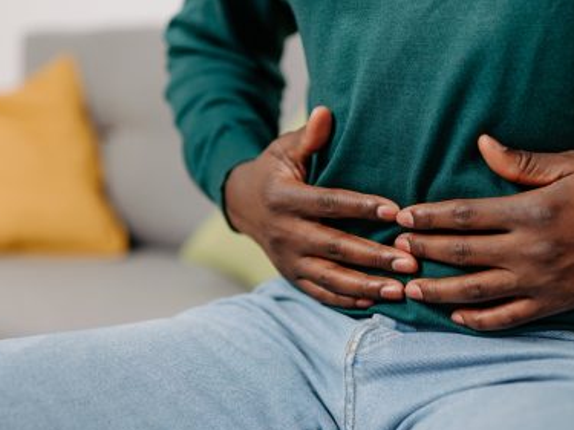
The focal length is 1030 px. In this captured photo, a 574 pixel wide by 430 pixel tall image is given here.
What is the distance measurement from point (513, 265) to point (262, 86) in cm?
54

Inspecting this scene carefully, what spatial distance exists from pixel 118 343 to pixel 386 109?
0.28m

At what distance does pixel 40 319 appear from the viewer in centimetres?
158

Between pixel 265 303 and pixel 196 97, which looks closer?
pixel 265 303

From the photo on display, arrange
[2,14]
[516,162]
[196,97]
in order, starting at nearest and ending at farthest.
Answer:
[516,162], [196,97], [2,14]

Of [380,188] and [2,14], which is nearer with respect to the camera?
[380,188]

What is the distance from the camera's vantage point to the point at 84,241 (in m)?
2.15

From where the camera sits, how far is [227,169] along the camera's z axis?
105cm

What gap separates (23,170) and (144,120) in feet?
0.93

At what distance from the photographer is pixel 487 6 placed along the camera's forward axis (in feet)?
2.53

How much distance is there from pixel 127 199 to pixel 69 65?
0.39 m

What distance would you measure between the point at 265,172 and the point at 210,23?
294 mm

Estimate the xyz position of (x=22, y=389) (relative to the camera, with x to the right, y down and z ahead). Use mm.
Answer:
(-190, 126, 765)

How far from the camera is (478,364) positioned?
0.74 m

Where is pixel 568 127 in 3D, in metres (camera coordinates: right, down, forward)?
(0.21, -0.07, 0.77)

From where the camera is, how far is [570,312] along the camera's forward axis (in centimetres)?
75

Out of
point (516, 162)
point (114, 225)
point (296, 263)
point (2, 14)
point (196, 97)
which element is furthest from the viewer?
point (2, 14)

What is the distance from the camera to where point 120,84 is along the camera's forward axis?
2.37m

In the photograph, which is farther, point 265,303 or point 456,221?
point 265,303

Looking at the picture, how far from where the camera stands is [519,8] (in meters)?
0.76

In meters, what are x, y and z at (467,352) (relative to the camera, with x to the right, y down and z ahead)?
(0.13, 0.10, 0.74)

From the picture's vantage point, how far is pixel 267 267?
1695 mm

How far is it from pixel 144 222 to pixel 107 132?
0.29m
